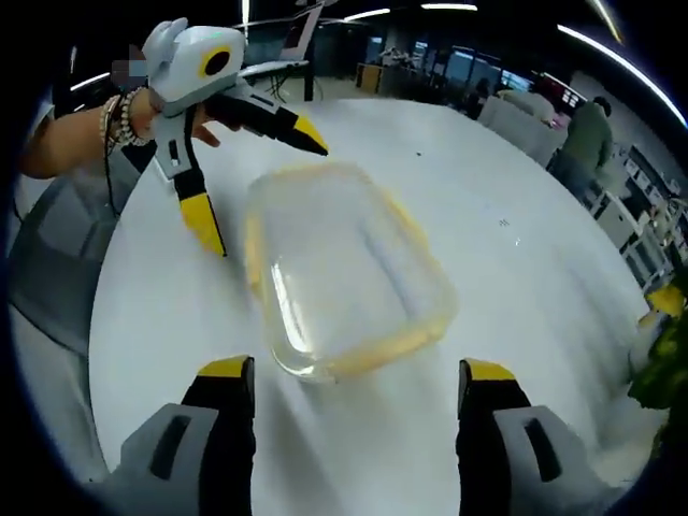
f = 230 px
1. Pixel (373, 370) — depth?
6.4in.
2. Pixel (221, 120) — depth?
6.6in.
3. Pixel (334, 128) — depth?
17.8in.
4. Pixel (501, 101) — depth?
31.6in.
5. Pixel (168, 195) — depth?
11.0in.
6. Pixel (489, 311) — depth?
7.9in.
